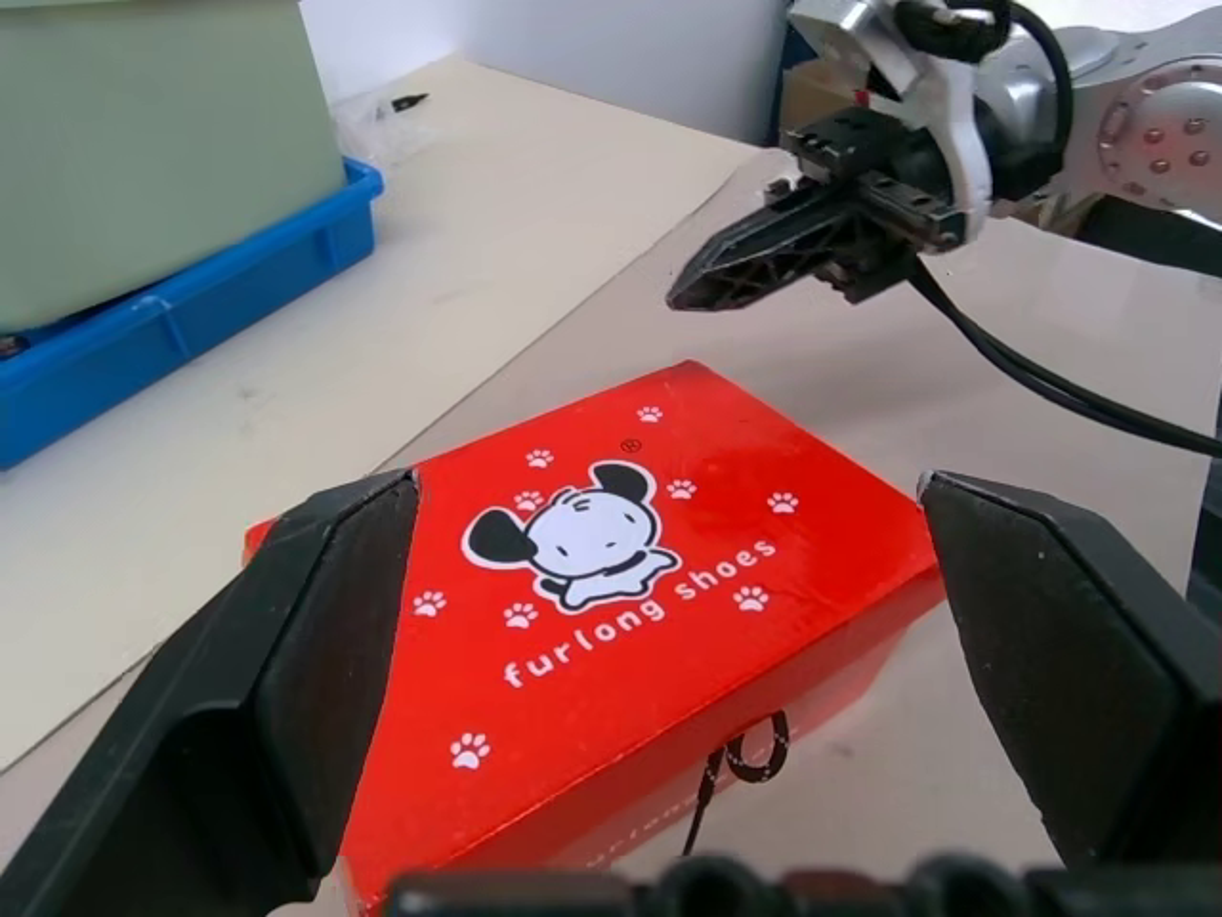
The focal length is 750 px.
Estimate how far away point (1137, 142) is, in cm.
26.4
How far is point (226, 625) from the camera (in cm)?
6.5
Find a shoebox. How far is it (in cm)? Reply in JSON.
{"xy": [652, 568], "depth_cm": 26.1}
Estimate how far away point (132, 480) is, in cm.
39.2
